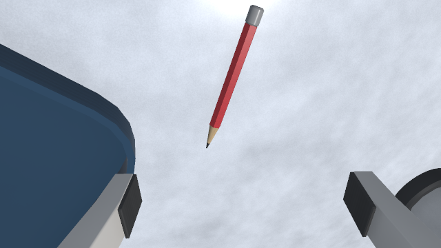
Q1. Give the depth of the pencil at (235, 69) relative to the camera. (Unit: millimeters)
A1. 187 mm

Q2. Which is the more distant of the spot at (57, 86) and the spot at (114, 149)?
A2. the spot at (114, 149)

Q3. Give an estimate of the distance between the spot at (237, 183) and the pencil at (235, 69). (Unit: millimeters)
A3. 123 mm

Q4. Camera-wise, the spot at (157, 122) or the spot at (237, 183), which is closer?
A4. the spot at (157, 122)

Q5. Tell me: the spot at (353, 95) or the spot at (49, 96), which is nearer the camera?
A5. the spot at (49, 96)

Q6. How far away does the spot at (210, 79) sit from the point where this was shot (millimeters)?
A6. 197 mm

